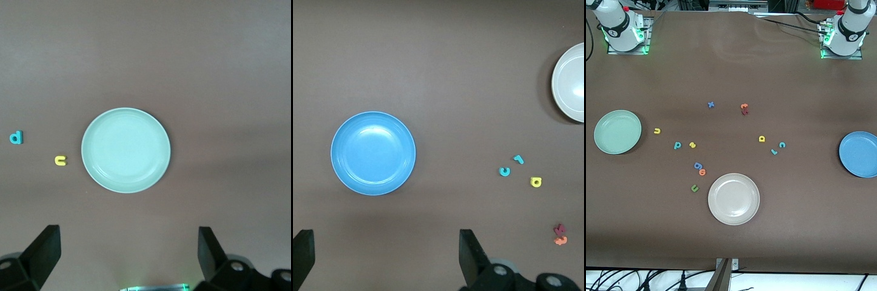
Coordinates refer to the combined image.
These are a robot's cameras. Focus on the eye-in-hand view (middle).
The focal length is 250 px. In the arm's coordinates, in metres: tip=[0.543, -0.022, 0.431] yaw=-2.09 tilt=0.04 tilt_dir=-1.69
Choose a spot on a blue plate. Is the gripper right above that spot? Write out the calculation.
Blue plate: at (372, 153)
Going straight down, the gripper lands at: (392, 154)
Error right in the image ≈ -0.046 m
Error up in the image ≈ 0.004 m
Image right, in the arm's axes = (cos(yaw), sin(yaw)) = (cos(-2.09), sin(-2.09)) = (-0.496, -0.868)
Image up, in the arm's axes = (-sin(yaw), cos(yaw)) = (0.868, -0.496)
Move = error right * image right + error up * image up = -0.046 * (-0.496, -0.868) + 0.004 * (0.868, -0.496) = (0.026, 0.038) m
Target = tip + move = (0.543, -0.022) + (0.026, 0.038) = (0.569, 0.016) m
Distance to move = sqrt(0.026^2 + 0.038^2) = 0.046 m
Lined up (within 0.02 m)? 0.046 >= 0.02, so no
